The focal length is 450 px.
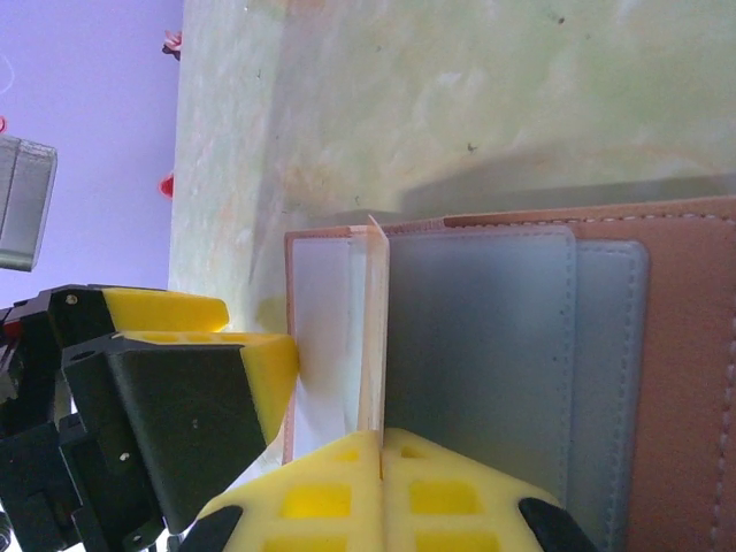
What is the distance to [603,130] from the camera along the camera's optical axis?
0.250ft

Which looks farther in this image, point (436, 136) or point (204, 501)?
point (204, 501)

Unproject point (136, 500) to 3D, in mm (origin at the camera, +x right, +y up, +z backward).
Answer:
(-68, -65, -128)

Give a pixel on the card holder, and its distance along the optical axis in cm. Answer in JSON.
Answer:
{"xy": [677, 345], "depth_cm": 6.3}

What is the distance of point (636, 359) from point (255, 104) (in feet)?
0.771

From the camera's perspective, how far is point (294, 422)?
0.183m

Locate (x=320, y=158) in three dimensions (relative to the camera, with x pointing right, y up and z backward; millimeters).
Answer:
(-20, 46, -174)

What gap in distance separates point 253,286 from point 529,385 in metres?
0.183

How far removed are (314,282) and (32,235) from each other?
0.304ft

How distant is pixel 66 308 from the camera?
0.205 meters

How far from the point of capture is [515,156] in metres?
0.092

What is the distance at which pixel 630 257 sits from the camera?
0.223ft

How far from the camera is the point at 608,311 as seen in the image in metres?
0.071

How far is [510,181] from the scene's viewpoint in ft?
0.307

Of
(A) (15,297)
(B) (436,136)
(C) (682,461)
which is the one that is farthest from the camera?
(A) (15,297)

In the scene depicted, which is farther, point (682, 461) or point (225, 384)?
point (225, 384)

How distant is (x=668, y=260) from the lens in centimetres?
6.4
